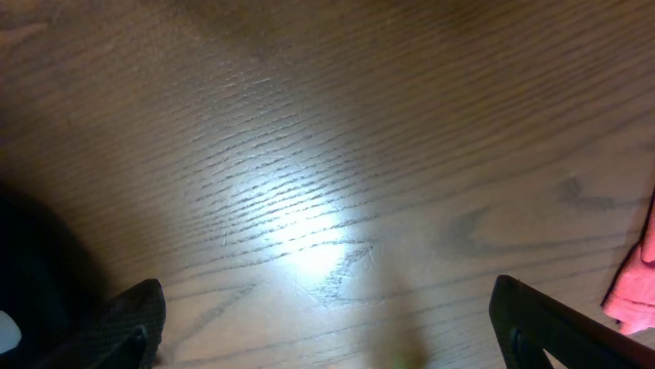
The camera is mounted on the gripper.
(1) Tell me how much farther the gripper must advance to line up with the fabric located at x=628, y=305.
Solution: approx. 4.5 in
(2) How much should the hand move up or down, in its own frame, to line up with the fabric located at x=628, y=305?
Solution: 4.4 in down
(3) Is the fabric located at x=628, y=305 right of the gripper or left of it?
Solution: right
